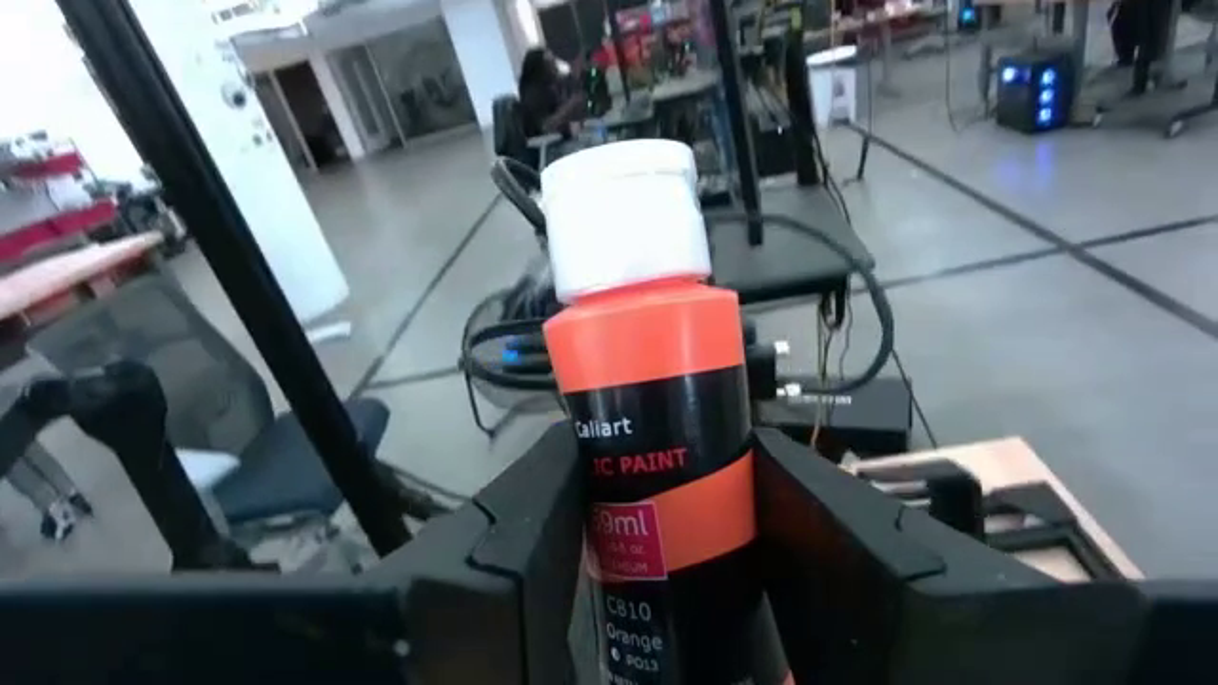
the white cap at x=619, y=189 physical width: 0.024 metres
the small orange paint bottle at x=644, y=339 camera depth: 0.091 metres
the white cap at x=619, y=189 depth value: 0.094 metres
